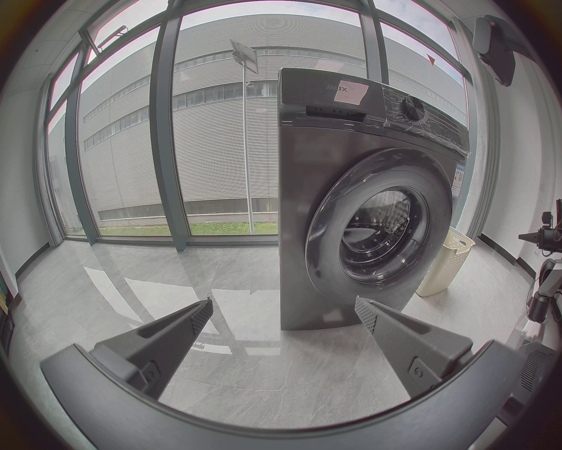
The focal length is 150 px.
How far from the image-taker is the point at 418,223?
371 millimetres

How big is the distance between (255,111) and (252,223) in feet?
2.63

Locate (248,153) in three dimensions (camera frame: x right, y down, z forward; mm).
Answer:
(-229, -485, 958)

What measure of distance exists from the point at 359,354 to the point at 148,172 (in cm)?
172.5

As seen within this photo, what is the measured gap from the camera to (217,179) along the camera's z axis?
102.5cm

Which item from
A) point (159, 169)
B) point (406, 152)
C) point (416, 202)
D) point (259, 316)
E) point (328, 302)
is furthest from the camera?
point (159, 169)

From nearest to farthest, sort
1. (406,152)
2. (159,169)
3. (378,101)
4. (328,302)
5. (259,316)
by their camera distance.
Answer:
(378,101), (406,152), (328,302), (259,316), (159,169)

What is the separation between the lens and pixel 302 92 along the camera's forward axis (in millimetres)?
220

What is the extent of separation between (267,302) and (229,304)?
7.54 inches

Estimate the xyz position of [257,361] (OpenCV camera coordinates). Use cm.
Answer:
(-9.4, 51.2, 45.0)

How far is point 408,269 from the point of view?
0.43 m

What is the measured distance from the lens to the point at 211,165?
97.9 centimetres

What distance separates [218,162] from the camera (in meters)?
0.97

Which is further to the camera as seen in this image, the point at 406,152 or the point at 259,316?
the point at 259,316

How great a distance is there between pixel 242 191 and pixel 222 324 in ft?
2.77

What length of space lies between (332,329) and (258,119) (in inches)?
48.67

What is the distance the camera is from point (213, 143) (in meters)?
0.91

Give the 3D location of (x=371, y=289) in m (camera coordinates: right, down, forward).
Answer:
(0.310, 0.224, 0.459)

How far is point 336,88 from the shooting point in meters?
0.22

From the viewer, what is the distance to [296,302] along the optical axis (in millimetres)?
468

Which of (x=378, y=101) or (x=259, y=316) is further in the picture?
(x=259, y=316)

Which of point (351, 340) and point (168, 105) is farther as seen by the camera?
point (168, 105)

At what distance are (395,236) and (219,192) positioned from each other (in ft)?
3.58
